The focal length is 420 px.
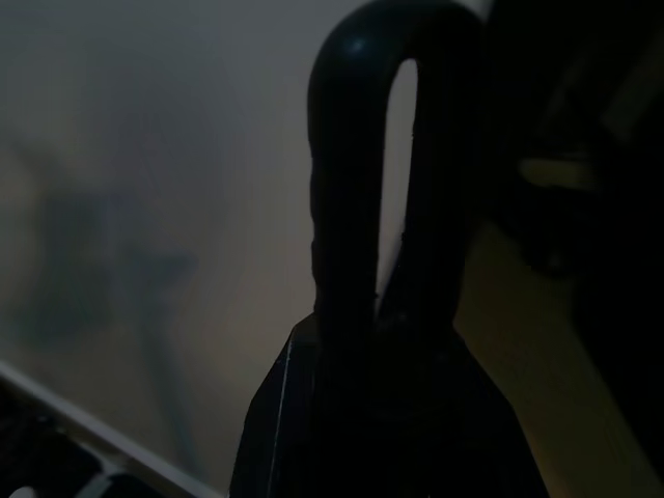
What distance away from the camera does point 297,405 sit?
0.067 metres

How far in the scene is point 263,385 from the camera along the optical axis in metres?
0.072

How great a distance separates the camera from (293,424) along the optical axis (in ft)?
0.212

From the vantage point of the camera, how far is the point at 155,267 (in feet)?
1.154

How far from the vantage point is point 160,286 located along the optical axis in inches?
14.29

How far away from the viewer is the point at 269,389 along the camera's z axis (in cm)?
7.0

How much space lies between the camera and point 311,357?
2.89 inches
